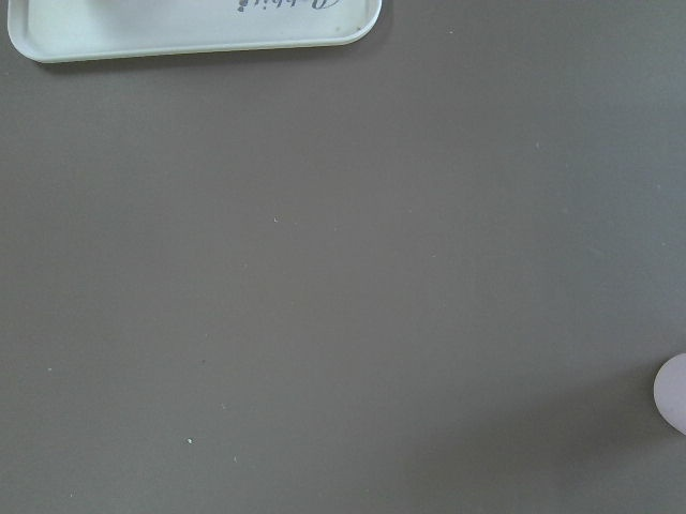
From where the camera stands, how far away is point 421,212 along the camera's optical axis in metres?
0.382

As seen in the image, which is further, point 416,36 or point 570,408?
point 416,36

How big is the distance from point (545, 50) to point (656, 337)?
0.233 metres

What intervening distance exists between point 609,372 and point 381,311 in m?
0.172

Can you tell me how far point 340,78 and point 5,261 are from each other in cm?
30.6

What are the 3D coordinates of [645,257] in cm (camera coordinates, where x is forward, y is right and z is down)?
(36.9, 22.4, -0.2)

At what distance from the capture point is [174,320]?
1.272ft

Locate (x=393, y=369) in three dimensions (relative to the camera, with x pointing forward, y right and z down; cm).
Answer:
(37.4, 3.8, 8.3)

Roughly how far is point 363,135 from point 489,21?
134 millimetres

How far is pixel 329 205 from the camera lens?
1.271 feet

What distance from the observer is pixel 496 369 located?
369 millimetres

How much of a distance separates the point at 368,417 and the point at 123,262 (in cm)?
22.5

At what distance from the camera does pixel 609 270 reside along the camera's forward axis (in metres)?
0.370

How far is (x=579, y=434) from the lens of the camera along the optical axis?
14.23 inches

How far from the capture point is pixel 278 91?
0.398m

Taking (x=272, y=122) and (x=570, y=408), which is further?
(x=272, y=122)

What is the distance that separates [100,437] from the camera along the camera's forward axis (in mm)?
384

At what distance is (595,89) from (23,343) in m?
0.489

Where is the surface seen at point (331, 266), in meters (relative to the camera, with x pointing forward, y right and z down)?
(0.383, -0.009, 0.005)

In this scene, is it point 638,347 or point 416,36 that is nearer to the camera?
point 638,347

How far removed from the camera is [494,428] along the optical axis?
0.366m
